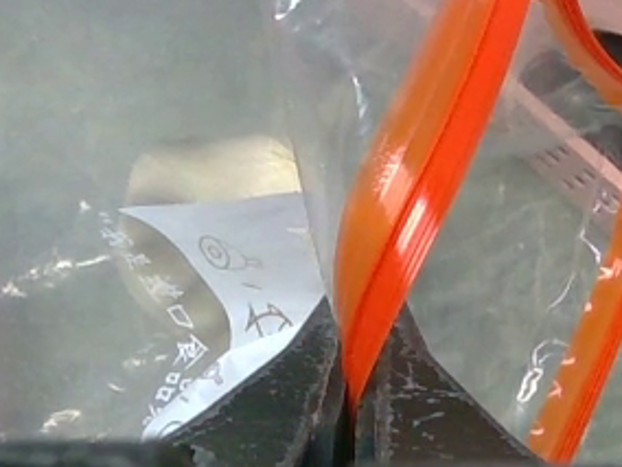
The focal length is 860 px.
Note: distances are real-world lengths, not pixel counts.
How distant is the point at (524, 202) from the point at (572, 319)?
0.056 metres
From where this photo was taken, how far away is the point at (524, 202)?
0.378 metres
Which object lies further away from the lens, the point at (99, 299) or the point at (9, 461)?
the point at (99, 299)
